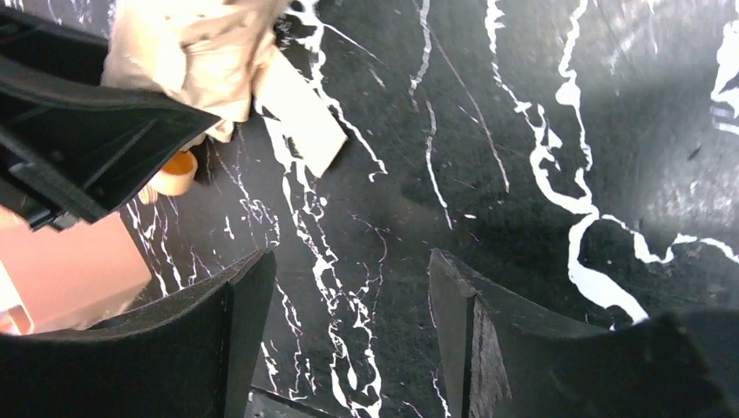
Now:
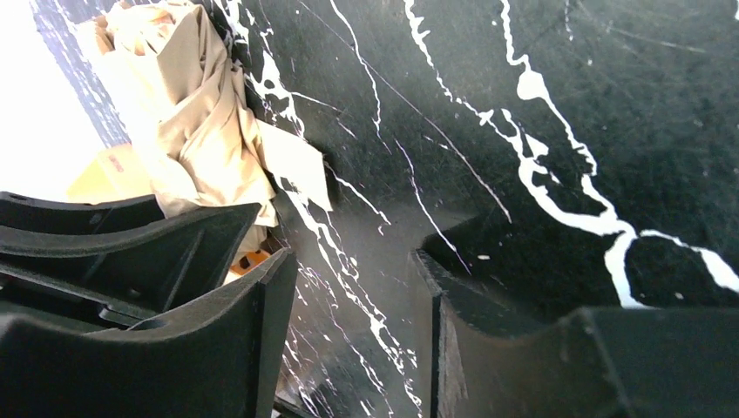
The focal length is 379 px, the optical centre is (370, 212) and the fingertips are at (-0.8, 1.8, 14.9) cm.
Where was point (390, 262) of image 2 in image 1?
[369, 208]
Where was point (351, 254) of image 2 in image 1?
[323, 194]
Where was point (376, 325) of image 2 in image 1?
[322, 266]
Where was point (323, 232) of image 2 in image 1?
[296, 167]
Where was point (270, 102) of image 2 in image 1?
[289, 23]
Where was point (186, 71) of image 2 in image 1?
out of view
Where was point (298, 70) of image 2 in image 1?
[344, 6]
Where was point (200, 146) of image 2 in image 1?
[214, 50]
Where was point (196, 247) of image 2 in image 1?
[142, 134]
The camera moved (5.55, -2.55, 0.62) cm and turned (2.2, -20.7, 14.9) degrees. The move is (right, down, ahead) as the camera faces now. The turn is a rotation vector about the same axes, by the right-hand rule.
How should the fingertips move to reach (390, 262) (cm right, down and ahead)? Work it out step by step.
Same point in image 1: (369, 208)
Lens distortion: small
Corrected for the turn = (369, 208) rotated by (-2.2, 20.7, -14.9) degrees = (511, 204)
Shift in x = 511 - 390 = 121 px
Pixels from centre = 511 - 370 = 141 px
Depth = (focal length × move right - pixels from centre × move ahead) / shift = (379 × 5.55 - 141 × 0.62) / 121 = (2103.45 - 87.42) / 121 = 2016.03 / 121 = 16.7 cm
Right of the camera = (x - centre x) × depth / focal length = (390 - 370) × 16.7 / 379 = 0.9 cm
Down from the camera = (y - centre y) × depth / focal length = (262 - 212) × 16.7 / 379 = 2.2 cm
From the fingertips = (right, down, depth) - fingertips = (0.9, 2.2, 16.7) - (-0.8, 1.8, 14.9) = (1.7, 0.4, 1.8) cm
Would the fingertips close on that exact spot? maybe
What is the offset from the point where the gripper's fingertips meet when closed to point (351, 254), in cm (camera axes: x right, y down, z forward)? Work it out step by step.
Same point in image 1: (323, 194)
Lens distortion: small
Corrected for the turn = (323, 194) rotated by (-2.2, 20.7, -14.9) degrees = (459, 203)
Shift in x = 459 - 351 = 108 px
Pixels from centre = 459 - 370 = 89 px
Depth = (focal length × move right - pixels from centre × move ahead) / shift = (379 × 5.55 - 89 × 0.62) / 108 = (2103.45 - 55.18) / 108 = 2048.27 / 108 = 19.0 cm
Right of the camera = (x - centre x) × depth / focal length = (351 - 370) × 19.0 / 379 = -1.0 cm
Down from the camera = (y - centre y) × depth / focal length = (254 - 212) × 19.0 / 379 = 2.1 cm
From the fingertips = (right, down, depth) - fingertips = (-1.0, 2.1, 19.0) - (-0.8, 1.8, 14.9) = (-0.2, 0.3, 4.1) cm
Would the fingertips close on that exact spot? no
